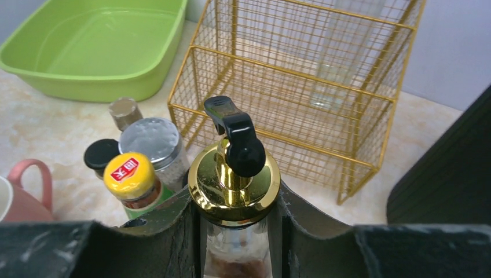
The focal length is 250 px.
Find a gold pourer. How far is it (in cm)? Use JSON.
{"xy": [234, 179], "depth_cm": 9.7}
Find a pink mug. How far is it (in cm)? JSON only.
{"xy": [21, 208], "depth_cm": 25.4}
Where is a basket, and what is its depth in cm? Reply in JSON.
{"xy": [362, 46], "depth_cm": 33.2}
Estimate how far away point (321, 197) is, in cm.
37.4
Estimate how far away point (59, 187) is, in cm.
36.1
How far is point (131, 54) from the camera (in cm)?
54.4
